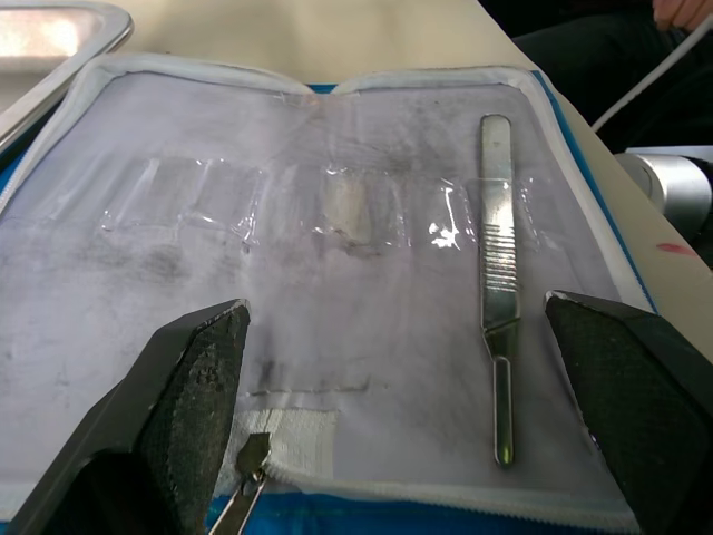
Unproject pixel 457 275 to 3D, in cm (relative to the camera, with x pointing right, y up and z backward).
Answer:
(2.5, -0.2, -11.2)

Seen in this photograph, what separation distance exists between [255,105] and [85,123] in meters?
0.06

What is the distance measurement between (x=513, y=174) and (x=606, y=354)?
7.0 centimetres

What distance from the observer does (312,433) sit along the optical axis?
0.295ft

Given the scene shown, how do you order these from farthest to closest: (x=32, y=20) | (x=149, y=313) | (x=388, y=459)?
(x=32, y=20)
(x=149, y=313)
(x=388, y=459)

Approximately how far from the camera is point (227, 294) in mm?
111

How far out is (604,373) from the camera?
77 mm

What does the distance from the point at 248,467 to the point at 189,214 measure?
0.07 metres

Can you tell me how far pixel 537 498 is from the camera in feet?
0.26

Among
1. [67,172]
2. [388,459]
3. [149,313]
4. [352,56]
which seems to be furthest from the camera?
[352,56]

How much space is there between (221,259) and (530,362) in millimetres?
80

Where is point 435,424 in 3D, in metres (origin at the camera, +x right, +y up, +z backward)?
(0.016, -0.032, -0.090)

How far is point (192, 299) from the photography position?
0.11m

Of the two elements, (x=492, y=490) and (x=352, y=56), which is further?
(x=352, y=56)

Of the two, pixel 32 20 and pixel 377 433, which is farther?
pixel 32 20

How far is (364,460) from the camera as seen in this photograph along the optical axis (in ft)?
0.28

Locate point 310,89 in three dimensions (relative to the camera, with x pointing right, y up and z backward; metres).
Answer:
(-0.018, 0.069, -0.171)

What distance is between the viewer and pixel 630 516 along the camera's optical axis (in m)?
0.08

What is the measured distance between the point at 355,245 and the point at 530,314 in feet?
0.15

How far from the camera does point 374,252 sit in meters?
0.12

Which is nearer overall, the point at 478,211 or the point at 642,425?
the point at 642,425

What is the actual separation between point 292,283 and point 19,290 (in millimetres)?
67

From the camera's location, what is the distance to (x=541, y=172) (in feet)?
0.43
